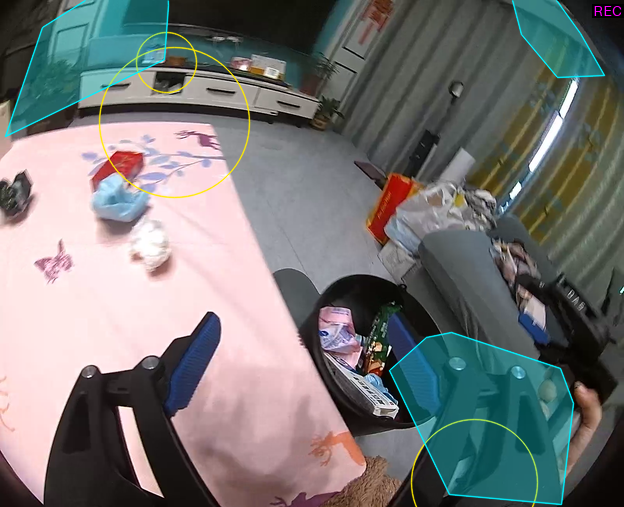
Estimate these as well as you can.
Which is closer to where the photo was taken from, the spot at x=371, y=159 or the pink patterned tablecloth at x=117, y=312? The pink patterned tablecloth at x=117, y=312 is closest.
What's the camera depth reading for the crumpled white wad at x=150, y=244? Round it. That's 0.2 m.
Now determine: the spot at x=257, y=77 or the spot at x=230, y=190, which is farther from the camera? The spot at x=257, y=77 is further away.
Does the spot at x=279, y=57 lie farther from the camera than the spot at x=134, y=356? Yes.
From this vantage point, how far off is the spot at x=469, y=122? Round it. Looks like 1.3 m.
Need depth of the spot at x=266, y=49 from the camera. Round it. 1.5 m.
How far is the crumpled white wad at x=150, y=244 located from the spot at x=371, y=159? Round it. Roughly 2.4 m in a straight line.
